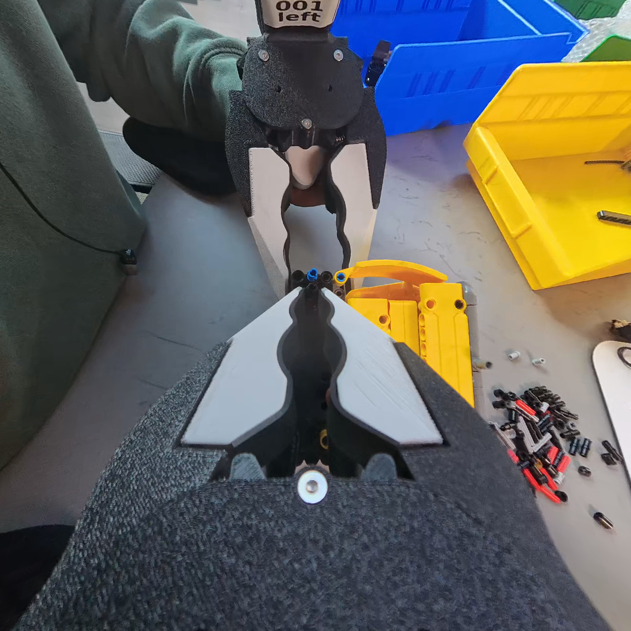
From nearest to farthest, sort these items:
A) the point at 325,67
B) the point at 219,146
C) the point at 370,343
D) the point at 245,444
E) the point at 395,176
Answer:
the point at 245,444 < the point at 370,343 < the point at 325,67 < the point at 219,146 < the point at 395,176

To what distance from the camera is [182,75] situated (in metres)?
0.234

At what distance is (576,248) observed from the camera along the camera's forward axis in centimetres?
31.7

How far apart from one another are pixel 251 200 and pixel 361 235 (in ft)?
0.235

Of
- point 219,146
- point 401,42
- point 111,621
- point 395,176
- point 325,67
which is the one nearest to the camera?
point 111,621

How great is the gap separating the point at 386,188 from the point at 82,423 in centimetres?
37.8

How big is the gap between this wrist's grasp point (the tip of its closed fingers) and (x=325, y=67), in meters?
0.132

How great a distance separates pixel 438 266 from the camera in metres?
0.292

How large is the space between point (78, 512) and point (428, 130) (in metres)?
0.553

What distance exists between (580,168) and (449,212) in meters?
0.226

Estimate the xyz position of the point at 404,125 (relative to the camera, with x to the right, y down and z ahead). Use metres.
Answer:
(0.119, -0.257, 0.357)

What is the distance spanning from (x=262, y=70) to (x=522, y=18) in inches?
18.92

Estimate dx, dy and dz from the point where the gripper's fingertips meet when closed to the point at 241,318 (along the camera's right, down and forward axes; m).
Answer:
(-0.068, 0.018, 0.091)

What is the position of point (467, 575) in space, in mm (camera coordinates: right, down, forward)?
(24, 40, 41)

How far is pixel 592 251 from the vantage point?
1.042 feet

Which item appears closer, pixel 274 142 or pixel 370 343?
pixel 370 343

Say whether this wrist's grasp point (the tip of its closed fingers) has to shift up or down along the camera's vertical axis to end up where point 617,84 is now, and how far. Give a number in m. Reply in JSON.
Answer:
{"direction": "up", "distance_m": 0.243}

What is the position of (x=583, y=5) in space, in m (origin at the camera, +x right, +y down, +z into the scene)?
(0.439, -0.509, 0.434)

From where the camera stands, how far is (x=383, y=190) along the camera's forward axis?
0.327 meters

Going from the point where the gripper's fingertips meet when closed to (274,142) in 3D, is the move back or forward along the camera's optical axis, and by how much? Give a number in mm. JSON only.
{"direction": "forward", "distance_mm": 22}

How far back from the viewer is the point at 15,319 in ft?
0.523

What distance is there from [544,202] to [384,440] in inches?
16.86

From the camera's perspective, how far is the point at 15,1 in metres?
0.153

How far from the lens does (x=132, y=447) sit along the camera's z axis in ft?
0.203

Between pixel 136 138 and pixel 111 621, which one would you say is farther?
pixel 136 138

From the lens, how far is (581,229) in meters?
0.329

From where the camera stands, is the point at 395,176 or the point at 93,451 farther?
the point at 395,176
